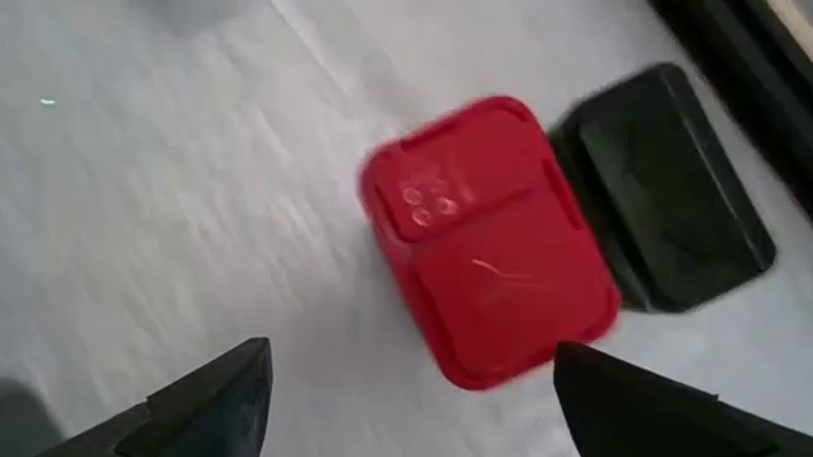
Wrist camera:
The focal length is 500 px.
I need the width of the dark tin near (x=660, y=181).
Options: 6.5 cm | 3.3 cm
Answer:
3.3 cm
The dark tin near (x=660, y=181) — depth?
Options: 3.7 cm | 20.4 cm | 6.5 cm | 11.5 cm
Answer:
11.5 cm
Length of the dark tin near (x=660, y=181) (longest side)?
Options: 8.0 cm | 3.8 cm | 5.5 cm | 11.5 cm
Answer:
5.5 cm
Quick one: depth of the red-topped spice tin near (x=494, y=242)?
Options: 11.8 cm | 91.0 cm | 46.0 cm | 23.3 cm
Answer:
11.8 cm
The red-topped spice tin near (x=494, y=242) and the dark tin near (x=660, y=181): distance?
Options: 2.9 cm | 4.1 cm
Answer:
4.1 cm
